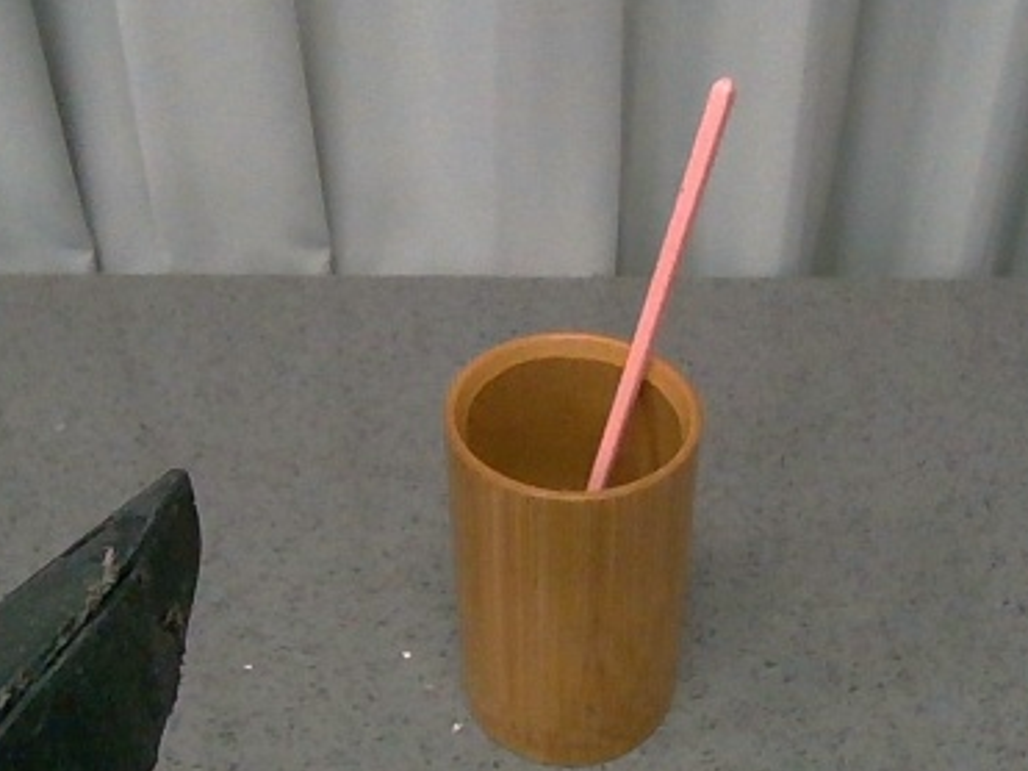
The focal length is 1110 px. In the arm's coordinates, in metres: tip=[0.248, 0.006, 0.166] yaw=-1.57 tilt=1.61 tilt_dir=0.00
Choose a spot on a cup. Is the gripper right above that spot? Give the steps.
Cup: at (572, 572)
Spot straight below the gripper: below the image
Error right in the image ≈ -0.003 m
Error up in the image ≈ 0.174 m
Image right, in the arm's axes = (cos(yaw), sin(yaw)) = (cos(-1.57), sin(-1.57)) = (0.001, -1.000)
Image up, in the arm's axes = (-sin(yaw), cos(yaw)) = (1.000, 0.001)
Move = error right × image right + error up × image up = -0.003 × (0.001, -1.000) + 0.174 × (1.000, 0.001) = (0.174, 0.003) m
Goal = tip + move = (0.248, 0.006) + (0.174, 0.003) = (0.422, 0.009) m
Length of the move = √(0.174² + 0.003²) = 0.174 m
Lined up (within 0.02 m)? 0.174 ≥ 0.02, so no
